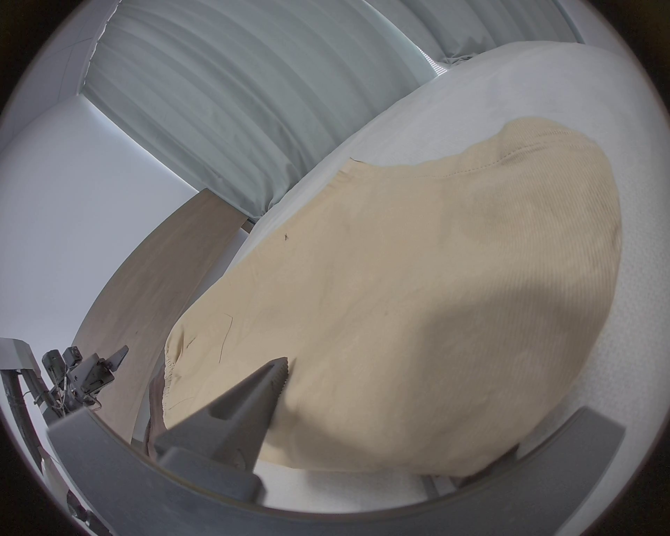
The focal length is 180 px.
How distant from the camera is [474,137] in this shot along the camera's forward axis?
0.331 ft

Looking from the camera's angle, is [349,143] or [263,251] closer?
[263,251]

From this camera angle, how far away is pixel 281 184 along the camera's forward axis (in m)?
1.04

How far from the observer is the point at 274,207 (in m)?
1.03

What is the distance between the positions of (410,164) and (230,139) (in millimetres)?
1177

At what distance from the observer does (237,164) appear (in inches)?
37.93

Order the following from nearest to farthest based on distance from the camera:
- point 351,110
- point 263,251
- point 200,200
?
1. point 263,251
2. point 351,110
3. point 200,200

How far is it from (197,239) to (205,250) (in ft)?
0.29

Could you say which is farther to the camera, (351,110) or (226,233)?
(226,233)

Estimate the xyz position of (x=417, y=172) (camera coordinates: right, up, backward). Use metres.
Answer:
(0.081, 0.093, -0.154)

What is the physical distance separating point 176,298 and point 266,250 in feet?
2.64

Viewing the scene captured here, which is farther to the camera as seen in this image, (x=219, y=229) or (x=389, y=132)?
(x=219, y=229)

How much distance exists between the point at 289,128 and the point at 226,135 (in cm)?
38.9

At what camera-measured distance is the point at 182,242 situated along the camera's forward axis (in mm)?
816

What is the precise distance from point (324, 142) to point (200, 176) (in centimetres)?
87.0

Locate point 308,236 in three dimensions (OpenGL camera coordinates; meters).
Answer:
(-0.032, 0.040, -0.220)

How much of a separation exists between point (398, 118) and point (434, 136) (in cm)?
26.9

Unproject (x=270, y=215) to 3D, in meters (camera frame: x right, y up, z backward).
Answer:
(-0.310, 0.259, -0.835)

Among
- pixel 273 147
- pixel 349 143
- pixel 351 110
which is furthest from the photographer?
pixel 273 147

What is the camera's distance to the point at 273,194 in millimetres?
1105

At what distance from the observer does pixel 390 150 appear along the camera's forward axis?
0.21m

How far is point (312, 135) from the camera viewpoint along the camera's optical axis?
0.84 m

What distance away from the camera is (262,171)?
997 millimetres
